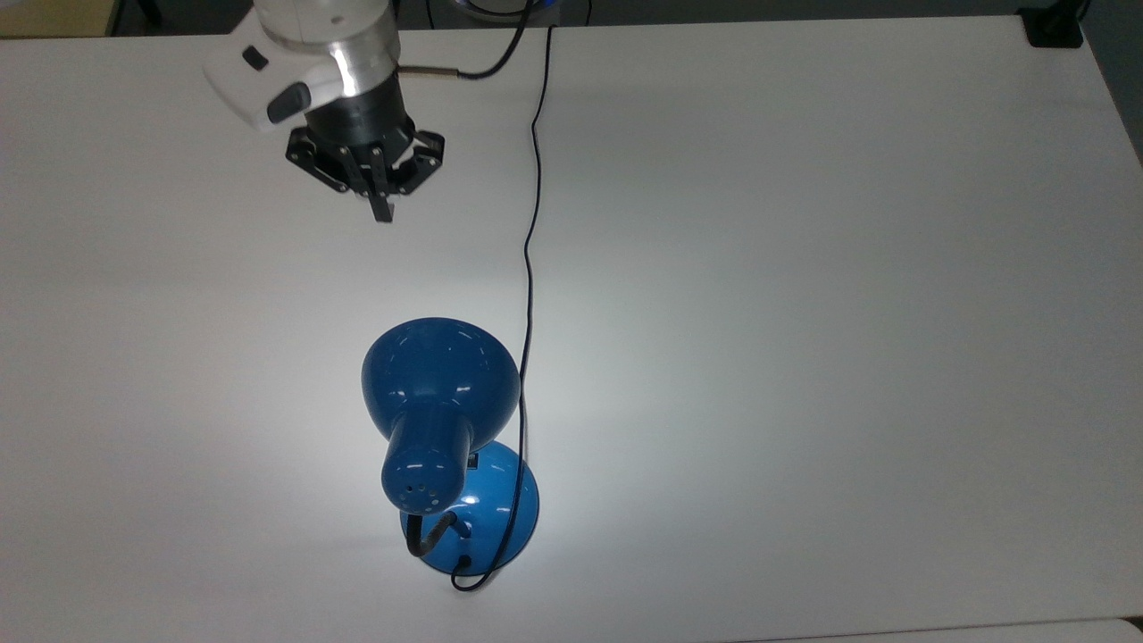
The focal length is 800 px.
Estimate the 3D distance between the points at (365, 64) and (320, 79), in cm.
3.2
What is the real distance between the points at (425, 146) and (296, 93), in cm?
13.7
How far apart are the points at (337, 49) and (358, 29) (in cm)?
1.9
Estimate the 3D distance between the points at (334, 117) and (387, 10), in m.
0.090
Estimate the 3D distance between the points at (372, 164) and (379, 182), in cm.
2.8
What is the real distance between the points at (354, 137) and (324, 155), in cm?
8.6
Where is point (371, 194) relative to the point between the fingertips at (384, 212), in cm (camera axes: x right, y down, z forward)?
-0.3, -1.2, -3.5
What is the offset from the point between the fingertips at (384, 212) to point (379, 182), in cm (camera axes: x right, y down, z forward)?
0.9, -1.8, -5.5
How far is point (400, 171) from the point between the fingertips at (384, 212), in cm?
5.9
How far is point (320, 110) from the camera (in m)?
0.569
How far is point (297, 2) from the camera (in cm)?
48.3
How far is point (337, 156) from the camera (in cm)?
63.5
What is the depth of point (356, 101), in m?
0.562
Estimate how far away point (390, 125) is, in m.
0.601
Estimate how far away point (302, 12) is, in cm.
49.0
